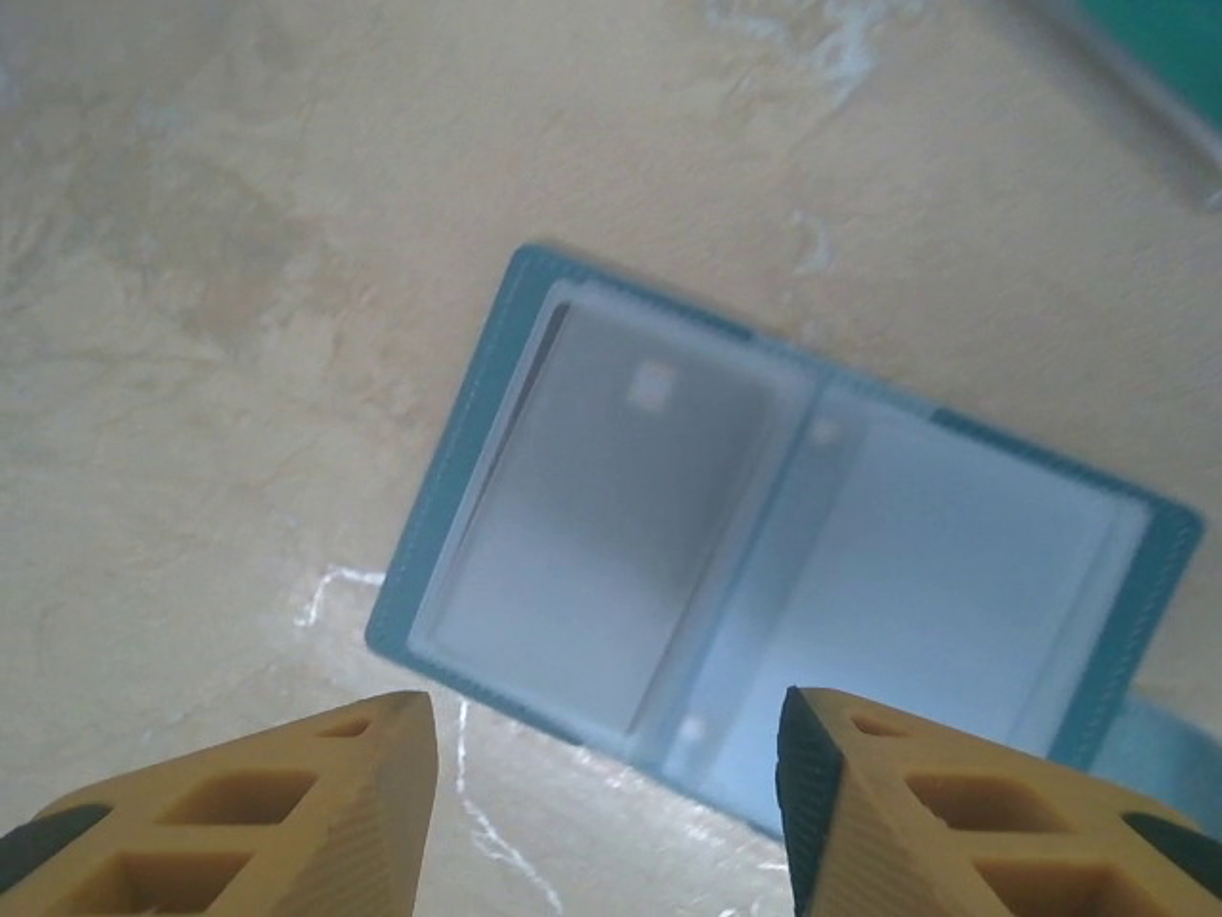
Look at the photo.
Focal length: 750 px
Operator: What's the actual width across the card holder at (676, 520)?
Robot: Maybe 10.4 centimeters.
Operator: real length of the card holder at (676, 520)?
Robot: 16.2 centimeters or so.
